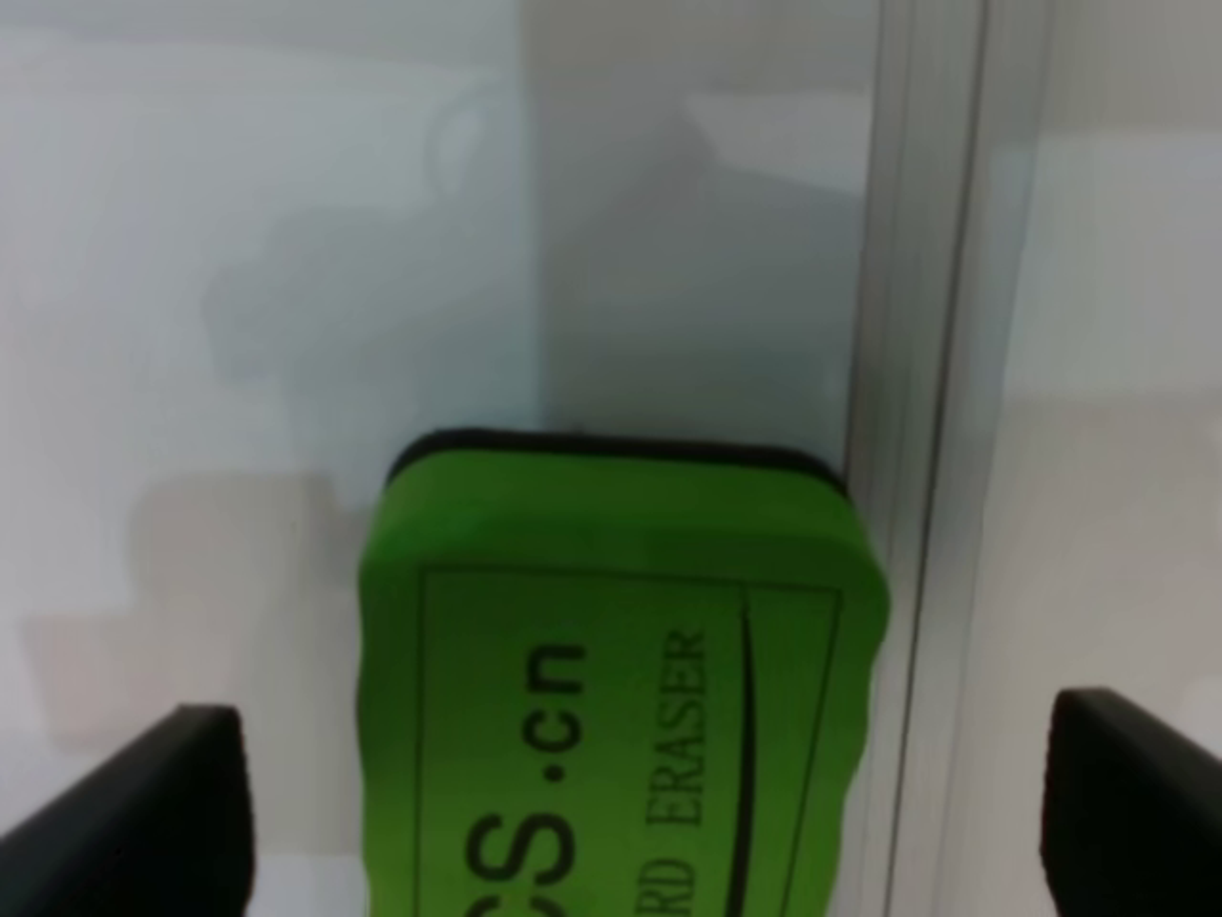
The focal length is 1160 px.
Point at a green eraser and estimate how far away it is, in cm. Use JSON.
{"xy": [625, 635], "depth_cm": 12.9}
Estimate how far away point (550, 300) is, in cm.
13.5
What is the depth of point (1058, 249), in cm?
13.8
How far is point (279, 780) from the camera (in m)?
0.164
